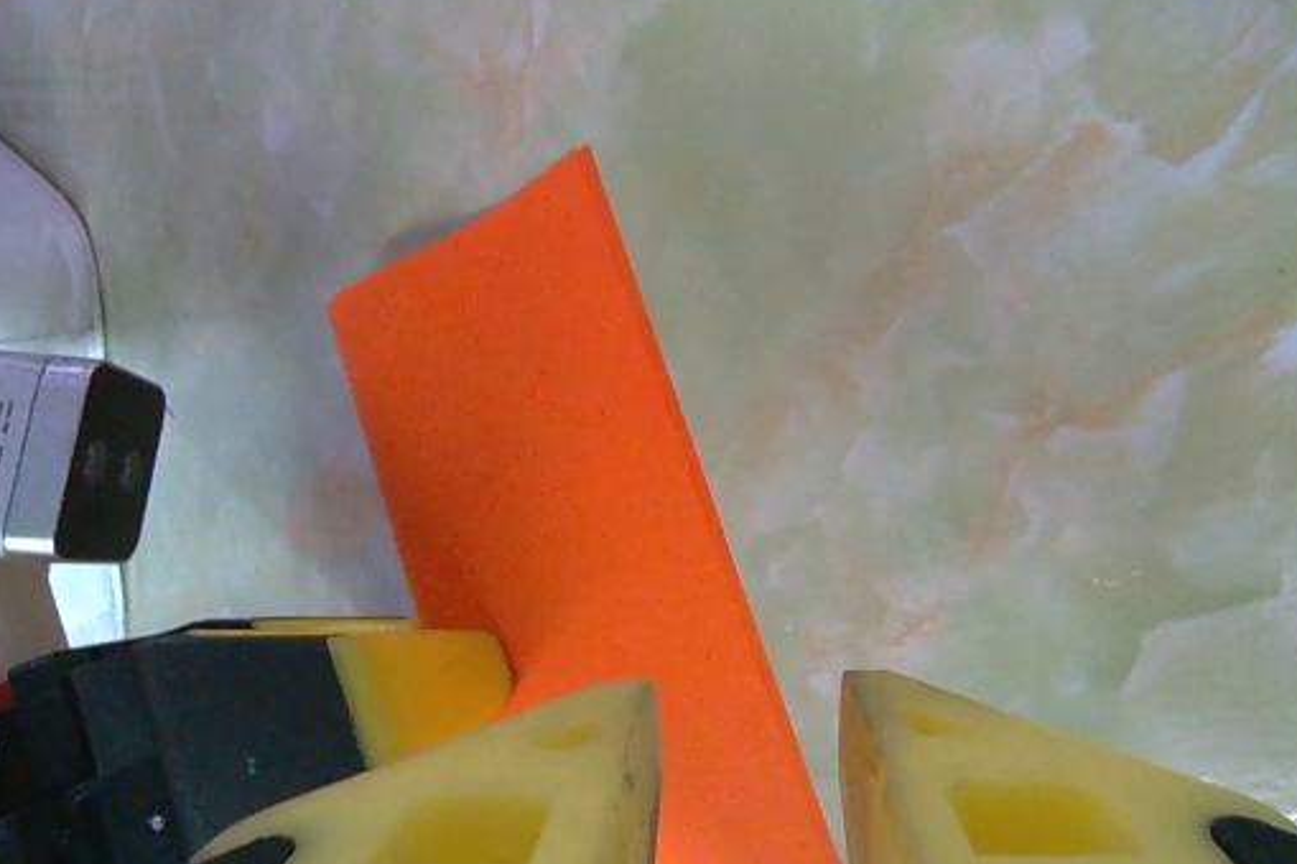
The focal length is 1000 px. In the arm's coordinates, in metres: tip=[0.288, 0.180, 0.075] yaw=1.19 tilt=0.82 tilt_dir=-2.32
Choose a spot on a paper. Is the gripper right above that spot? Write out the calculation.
Paper: pixel (559, 516)
Spot straight below the gripper: (1069, 540)
Offset right in the picture ≈ -0.109 m
Offset up in the picture ≈ -0.020 m (measured in the arm's xy plane; from this camera angle, the point appears above the landing spot)
Picture right, in the arm's axes = (cos(yaw), sin(yaw)) = (cos(1.19), sin(1.19)) = (0.372, 0.928)
Picture up, in the arm's axes = (-sin(yaw), cos(yaw)) = (-0.928, 0.372)
Move = offset right * picture right + offset up * picture up = -0.109 * (0.372, 0.928) + (-0.020) * (-0.928, 0.372) = (-0.022, -0.109) m
Goal = tip + move = (0.288, 0.180) + (-0.022, -0.109) = (0.266, 0.071) m
Distance to move = sqrt((-0.022)^2 + (-0.109)^2) = 0.111 m
Lined up (within 0.02 m)? 0.111 >= 0.02, so no
